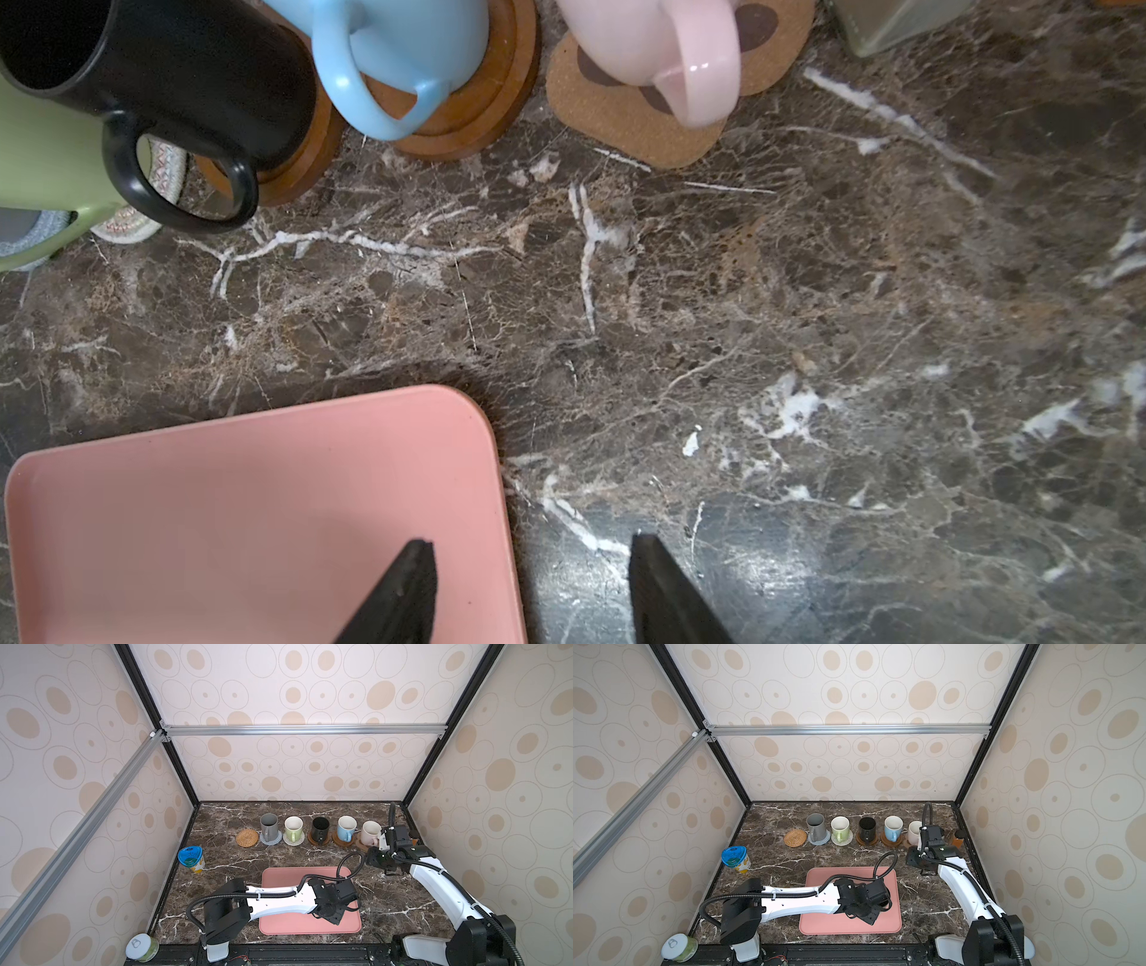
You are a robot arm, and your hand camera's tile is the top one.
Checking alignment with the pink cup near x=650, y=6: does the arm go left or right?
Should be right.
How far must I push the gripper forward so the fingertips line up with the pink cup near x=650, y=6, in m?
Approximately 0.09 m.
